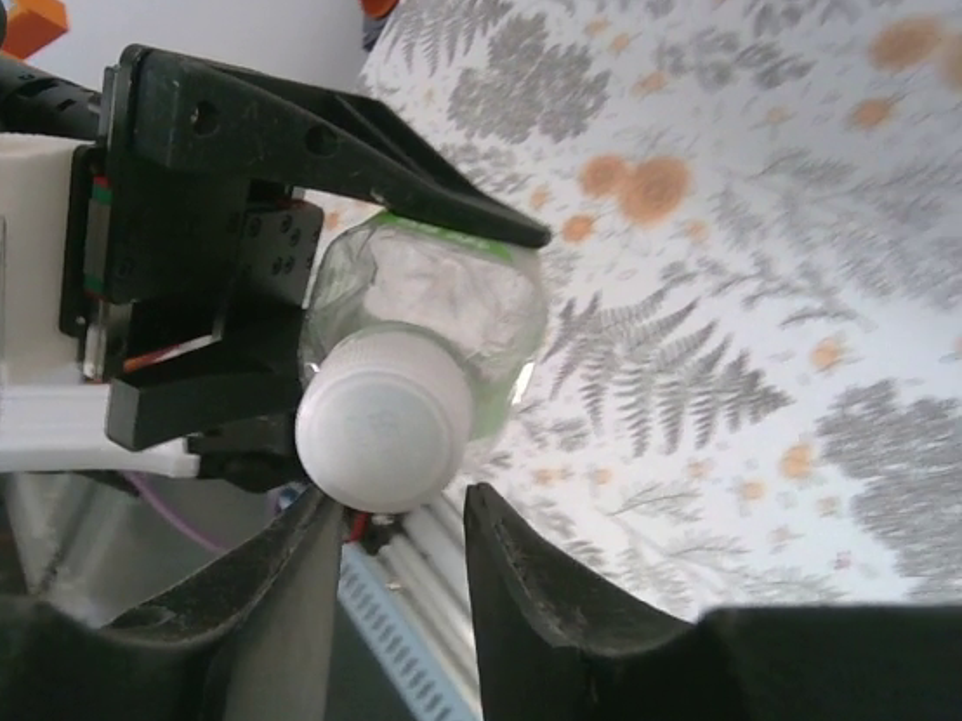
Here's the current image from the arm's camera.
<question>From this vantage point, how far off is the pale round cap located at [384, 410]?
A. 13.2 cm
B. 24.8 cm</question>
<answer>A.</answer>
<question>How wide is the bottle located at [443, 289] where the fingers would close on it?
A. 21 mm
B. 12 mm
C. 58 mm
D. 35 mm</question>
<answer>C.</answer>
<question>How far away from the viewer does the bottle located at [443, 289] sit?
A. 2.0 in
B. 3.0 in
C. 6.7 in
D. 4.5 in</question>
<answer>C.</answer>
